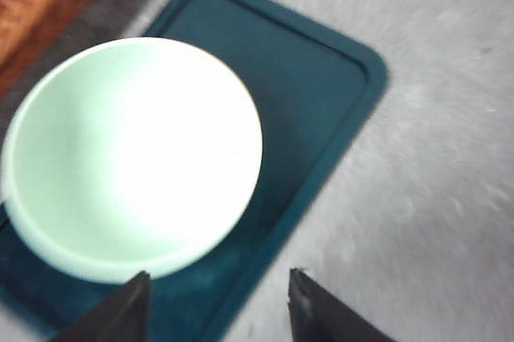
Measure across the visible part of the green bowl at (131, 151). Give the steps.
Physical size ≈ 13.1 cm
Opposite edges: (1, 177), (261, 141)
Size in the image = √((261 - 1)² + (177 - 141)²) = 262 px
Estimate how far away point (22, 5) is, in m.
0.234
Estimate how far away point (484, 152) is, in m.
0.265
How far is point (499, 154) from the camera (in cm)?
26.4
